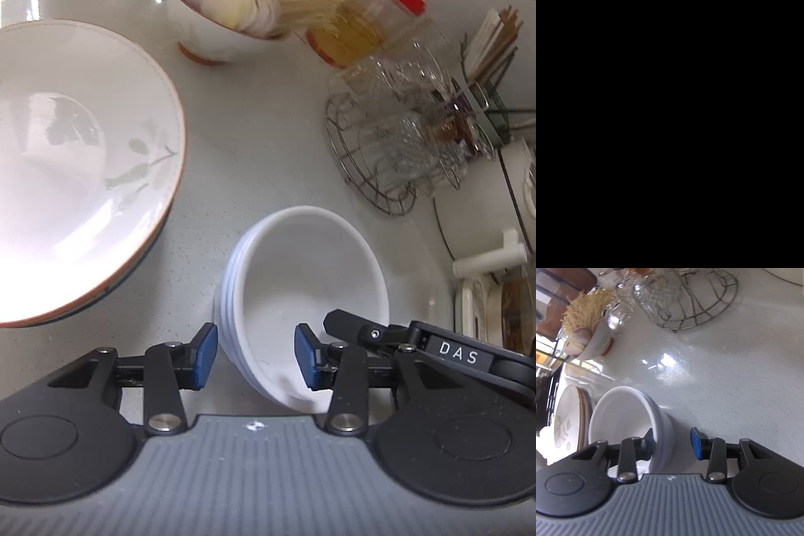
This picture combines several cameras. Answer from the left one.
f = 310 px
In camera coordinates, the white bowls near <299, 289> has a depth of 0.209 m.
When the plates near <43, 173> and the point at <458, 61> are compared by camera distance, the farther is the point at <458, 61>.
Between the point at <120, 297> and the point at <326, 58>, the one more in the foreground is the point at <120, 297>.
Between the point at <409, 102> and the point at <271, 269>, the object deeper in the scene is the point at <409, 102>.
